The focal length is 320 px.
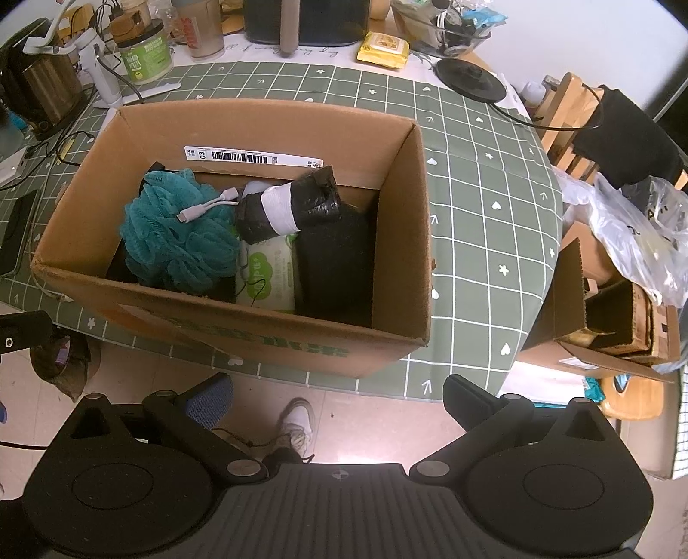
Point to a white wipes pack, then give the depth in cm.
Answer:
(269, 275), 27.8 cm

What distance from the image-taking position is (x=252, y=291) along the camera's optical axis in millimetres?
274

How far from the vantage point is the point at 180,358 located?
0.300 meters

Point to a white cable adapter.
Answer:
[192,213]

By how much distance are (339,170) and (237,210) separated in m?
0.097

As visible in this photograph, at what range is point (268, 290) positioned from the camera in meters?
0.275

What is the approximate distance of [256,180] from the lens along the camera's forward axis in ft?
0.935

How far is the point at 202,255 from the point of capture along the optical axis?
0.236m

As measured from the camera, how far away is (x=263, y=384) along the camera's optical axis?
1013mm

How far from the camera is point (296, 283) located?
0.282 meters

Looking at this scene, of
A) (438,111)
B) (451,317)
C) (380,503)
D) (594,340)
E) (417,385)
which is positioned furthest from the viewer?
(594,340)

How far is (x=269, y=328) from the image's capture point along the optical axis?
0.171 metres

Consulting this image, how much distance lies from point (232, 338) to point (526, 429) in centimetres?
19.0

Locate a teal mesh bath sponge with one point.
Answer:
(171,240)

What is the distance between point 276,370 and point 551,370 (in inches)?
25.89

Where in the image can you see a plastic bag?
(636, 232)

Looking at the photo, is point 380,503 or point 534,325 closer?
point 380,503

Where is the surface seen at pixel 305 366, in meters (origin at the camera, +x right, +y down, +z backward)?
(-0.029, 0.058, -0.277)

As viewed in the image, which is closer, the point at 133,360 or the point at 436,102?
the point at 436,102

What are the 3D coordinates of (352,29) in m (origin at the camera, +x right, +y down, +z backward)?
(0.026, -0.527, -0.467)

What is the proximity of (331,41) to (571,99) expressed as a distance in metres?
0.479

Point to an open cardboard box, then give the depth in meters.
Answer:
(399,240), 0.211 meters
